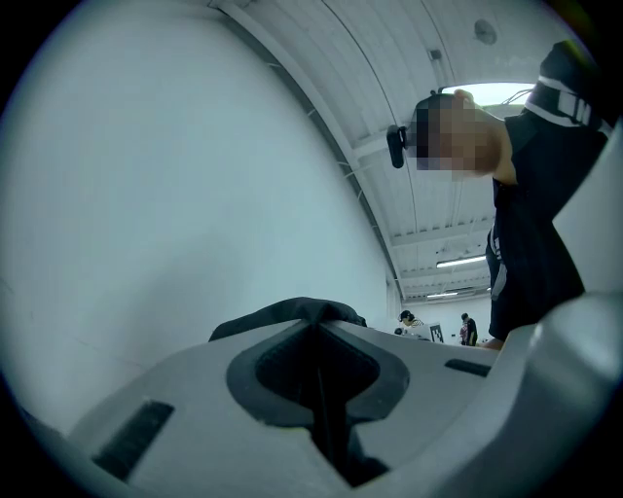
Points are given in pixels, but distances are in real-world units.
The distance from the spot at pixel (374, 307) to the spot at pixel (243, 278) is 172.0 cm.
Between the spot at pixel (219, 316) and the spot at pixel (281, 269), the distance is 30.3 cm.
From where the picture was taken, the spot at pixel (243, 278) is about 45.6 cm away.
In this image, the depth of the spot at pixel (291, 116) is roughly 88.6 cm.
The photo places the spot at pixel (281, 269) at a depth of 60.7 cm.
